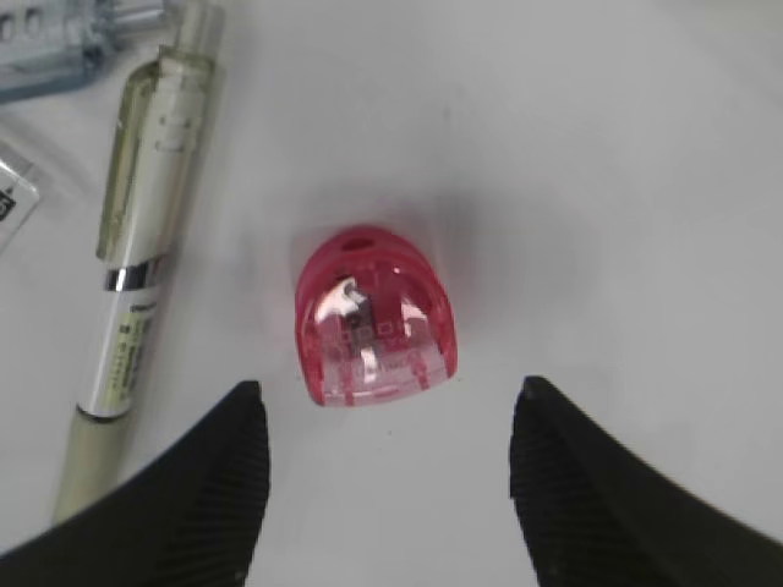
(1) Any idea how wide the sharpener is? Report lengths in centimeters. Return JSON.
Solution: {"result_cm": 3.5}
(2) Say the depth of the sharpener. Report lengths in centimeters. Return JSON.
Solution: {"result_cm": 13.5}
